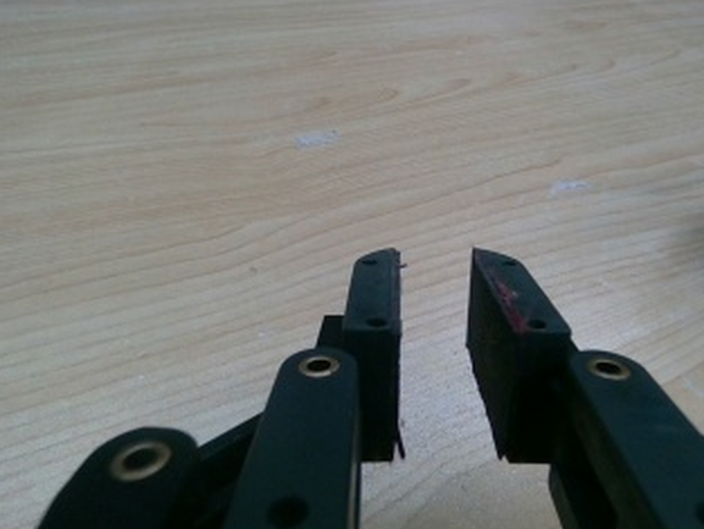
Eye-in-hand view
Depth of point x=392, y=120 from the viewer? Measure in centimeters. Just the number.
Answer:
26.2
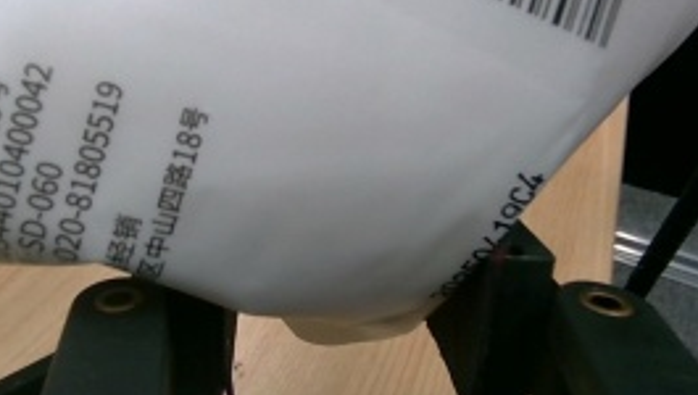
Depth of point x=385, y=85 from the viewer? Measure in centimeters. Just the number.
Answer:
5.4
